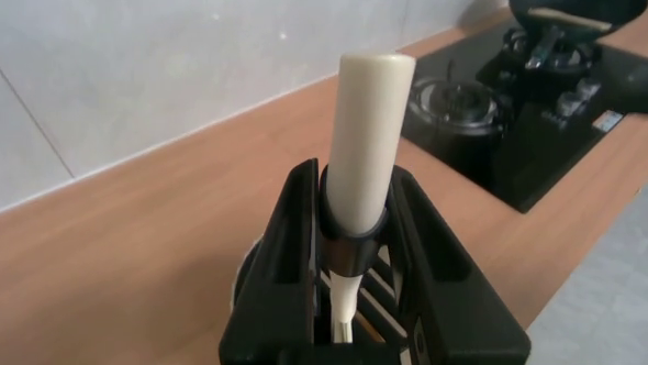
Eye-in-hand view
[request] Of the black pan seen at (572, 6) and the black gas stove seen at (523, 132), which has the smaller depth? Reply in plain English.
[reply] The black gas stove.
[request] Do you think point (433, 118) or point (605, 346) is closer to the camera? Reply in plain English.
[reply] It's point (433, 118).
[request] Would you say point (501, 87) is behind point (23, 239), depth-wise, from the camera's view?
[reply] yes
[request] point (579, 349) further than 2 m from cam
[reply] no
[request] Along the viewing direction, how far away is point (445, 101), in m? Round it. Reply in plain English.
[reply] Roughly 0.71 m from the viewpoint.
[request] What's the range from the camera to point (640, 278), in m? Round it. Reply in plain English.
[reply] It's roughly 1.33 m from the lens.
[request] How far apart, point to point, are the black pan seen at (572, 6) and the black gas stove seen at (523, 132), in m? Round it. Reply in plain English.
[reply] Estimated: 0.45 m.
